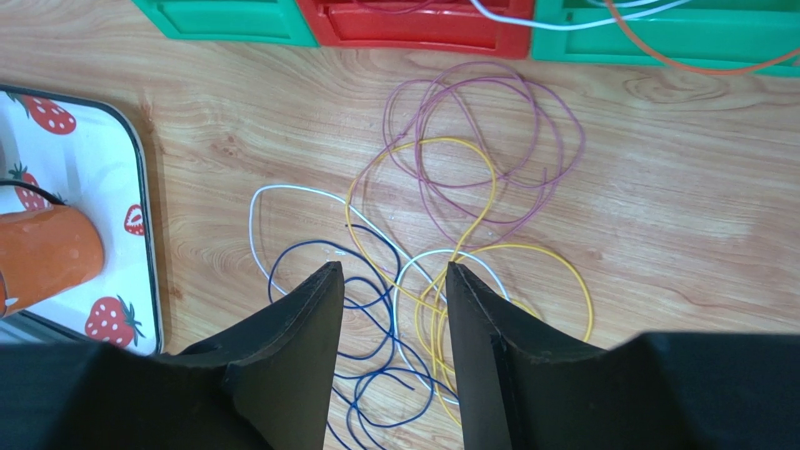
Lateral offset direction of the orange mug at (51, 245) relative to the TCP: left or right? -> Left
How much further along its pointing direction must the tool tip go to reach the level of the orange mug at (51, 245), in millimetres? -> 135 mm
